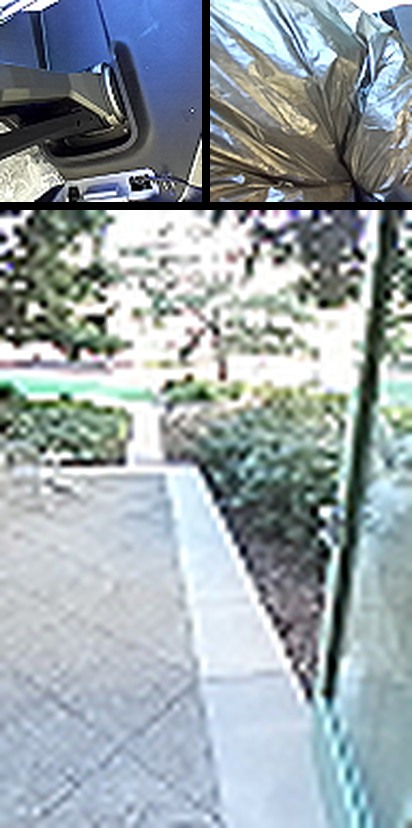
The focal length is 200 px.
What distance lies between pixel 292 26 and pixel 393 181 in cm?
12.2

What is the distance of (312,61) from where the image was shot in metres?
0.132

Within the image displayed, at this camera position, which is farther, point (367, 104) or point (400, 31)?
point (400, 31)

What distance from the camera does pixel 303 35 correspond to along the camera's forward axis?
137 millimetres

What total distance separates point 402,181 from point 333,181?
0.143ft

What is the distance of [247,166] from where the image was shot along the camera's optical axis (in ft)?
0.441

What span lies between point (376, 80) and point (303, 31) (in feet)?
0.200

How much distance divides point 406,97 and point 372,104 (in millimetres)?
24

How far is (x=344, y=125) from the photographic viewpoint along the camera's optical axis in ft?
0.414

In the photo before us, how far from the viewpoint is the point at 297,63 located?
0.133 m

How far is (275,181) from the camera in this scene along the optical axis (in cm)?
13.5

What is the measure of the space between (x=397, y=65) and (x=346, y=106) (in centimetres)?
4.6

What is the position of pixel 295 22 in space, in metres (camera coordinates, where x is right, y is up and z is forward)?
(-0.011, 0.055, 0.140)

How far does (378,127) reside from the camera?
0.114 meters

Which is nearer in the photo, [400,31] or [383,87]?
[383,87]

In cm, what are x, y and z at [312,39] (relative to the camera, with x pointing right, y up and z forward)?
(0.1, 4.2, 13.6)

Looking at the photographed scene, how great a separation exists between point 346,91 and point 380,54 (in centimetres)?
3.7

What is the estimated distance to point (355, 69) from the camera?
5.05 inches

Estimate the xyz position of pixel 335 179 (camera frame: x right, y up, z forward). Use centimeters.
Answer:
(1.7, -5.2, 12.8)

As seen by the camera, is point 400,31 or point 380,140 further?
point 400,31

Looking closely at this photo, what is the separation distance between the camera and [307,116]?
0.418 feet
